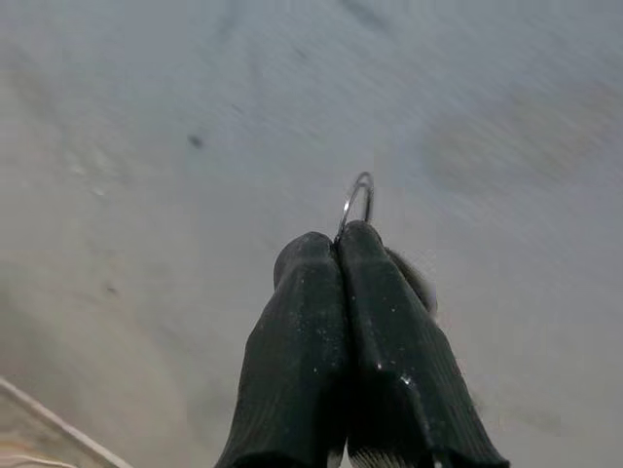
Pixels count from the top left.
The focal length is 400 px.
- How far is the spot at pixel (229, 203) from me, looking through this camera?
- 25.0 centimetres
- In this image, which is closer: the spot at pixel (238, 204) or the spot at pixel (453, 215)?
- the spot at pixel (453, 215)
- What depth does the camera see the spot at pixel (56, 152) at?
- 32.2 centimetres
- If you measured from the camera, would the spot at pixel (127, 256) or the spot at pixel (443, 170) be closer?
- the spot at pixel (443, 170)
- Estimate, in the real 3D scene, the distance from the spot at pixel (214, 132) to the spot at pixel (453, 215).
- 13.7 centimetres
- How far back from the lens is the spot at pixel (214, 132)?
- 22.7 centimetres
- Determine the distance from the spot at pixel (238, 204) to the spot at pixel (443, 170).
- 12.6 centimetres
